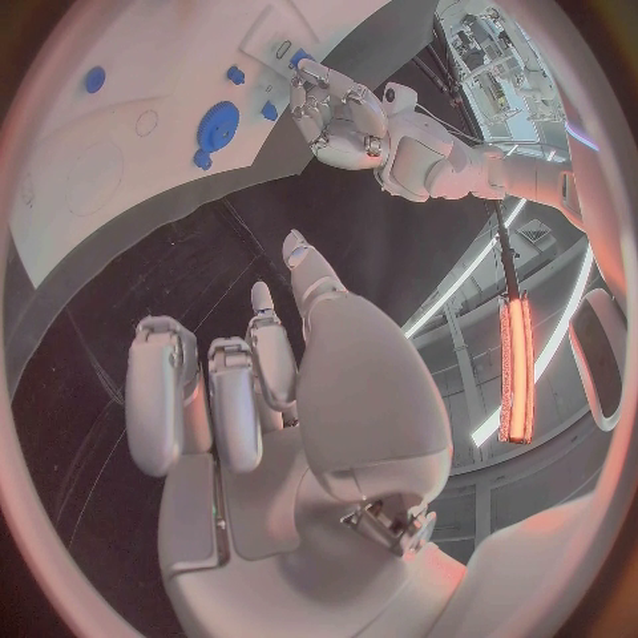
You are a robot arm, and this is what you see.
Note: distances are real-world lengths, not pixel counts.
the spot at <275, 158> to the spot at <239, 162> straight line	6.1 in
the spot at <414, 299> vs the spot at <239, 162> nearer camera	The spot at <239, 162>
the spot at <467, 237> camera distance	40.0 in
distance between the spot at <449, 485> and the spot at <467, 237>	69.4 in
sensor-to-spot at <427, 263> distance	44.1 in
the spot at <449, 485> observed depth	43.4 in
